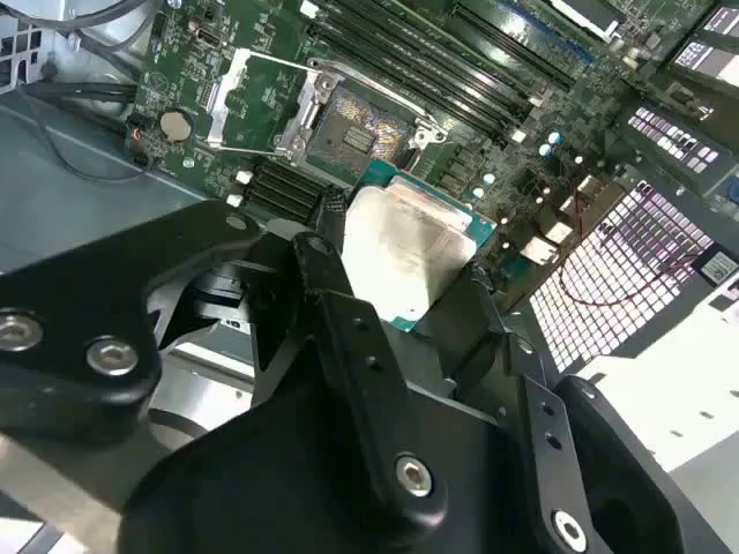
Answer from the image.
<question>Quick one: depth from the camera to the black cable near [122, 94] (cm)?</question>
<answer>About 30.8 centimeters</answer>
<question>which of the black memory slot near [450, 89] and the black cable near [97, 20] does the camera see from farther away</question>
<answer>The black memory slot</answer>
